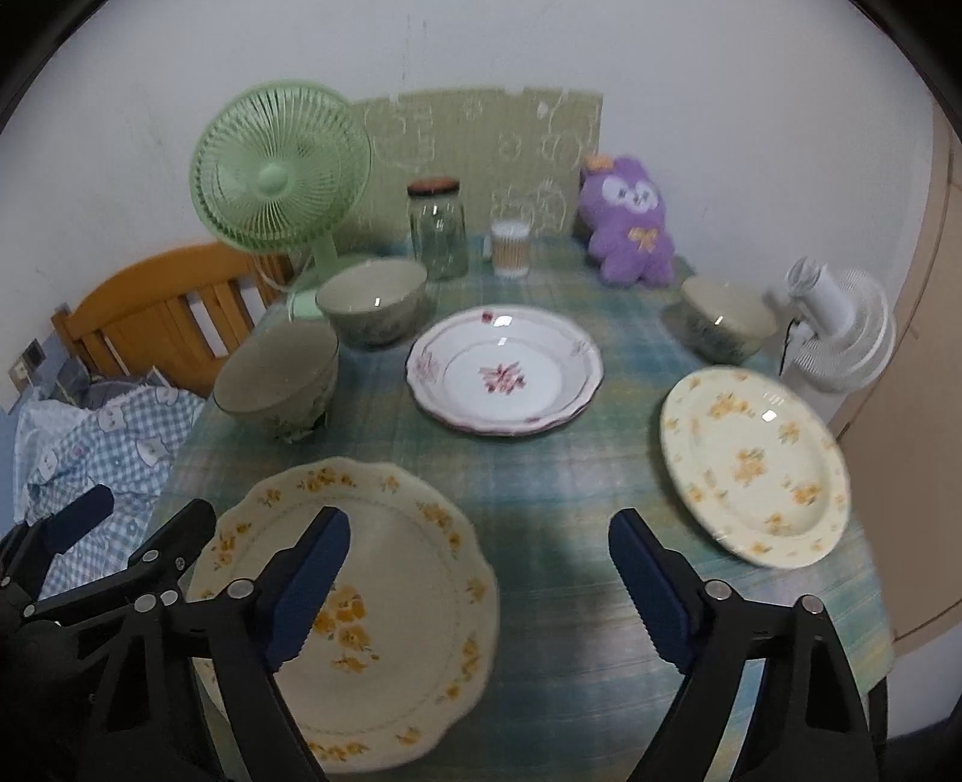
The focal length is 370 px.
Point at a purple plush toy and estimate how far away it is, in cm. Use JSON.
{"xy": [619, 202], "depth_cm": 43.6}
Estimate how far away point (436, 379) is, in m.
0.336
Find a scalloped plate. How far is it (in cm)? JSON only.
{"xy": [489, 370], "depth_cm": 35.5}
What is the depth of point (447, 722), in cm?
13.7
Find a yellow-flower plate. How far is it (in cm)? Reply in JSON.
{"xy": [392, 663], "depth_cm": 17.9}
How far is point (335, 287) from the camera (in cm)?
38.9
